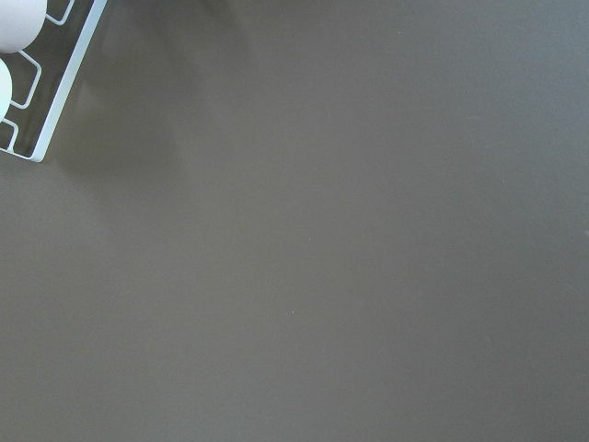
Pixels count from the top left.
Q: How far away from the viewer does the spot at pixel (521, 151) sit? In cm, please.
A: about 36.9 cm
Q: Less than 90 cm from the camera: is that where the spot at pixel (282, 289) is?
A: yes
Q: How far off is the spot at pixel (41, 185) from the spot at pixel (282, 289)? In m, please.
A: about 0.247 m
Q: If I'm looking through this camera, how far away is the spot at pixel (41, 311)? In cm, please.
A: about 39.4 cm
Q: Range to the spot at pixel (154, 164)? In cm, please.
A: about 39.5 cm
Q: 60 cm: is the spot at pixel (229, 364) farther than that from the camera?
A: no
